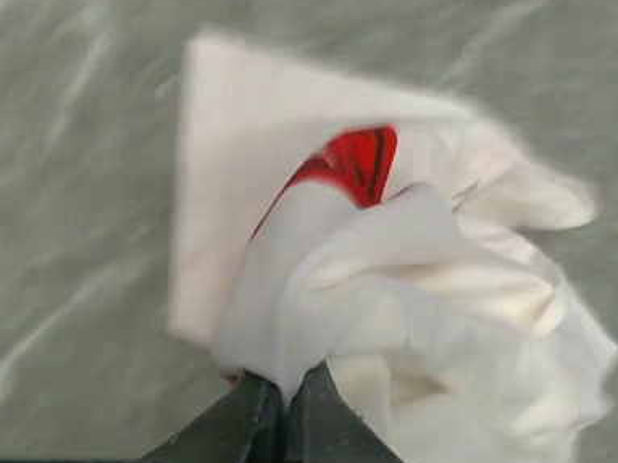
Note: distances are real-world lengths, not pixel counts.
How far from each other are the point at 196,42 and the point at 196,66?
1.6cm

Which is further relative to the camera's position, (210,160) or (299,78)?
(299,78)

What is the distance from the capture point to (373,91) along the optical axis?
44.4cm

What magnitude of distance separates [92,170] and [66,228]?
36mm

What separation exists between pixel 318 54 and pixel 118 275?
20.0cm

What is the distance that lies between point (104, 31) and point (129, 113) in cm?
5.0

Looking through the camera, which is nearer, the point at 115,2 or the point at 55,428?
the point at 55,428

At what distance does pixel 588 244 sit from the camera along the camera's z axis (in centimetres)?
51.1

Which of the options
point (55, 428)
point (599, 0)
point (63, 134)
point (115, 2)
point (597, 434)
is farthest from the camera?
point (599, 0)

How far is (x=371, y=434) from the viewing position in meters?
0.090

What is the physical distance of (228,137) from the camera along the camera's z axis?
393 mm

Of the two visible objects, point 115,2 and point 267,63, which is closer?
point 115,2

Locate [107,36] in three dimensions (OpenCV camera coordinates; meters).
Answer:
(-0.116, -0.112, 0.373)

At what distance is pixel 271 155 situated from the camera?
40.3cm

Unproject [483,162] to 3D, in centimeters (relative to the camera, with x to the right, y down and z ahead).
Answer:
(11.4, -4.5, 41.5)

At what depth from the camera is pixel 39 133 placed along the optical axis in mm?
347

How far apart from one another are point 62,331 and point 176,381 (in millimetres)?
67

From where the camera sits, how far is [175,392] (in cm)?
34.9

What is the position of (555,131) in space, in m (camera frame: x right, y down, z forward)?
(0.202, -0.081, 0.519)

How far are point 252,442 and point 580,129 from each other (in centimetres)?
51.8

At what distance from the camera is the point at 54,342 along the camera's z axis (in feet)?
1.076

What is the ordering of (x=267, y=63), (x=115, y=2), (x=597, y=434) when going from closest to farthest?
(x=115, y=2) → (x=267, y=63) → (x=597, y=434)

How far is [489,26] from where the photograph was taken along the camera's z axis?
0.507 metres
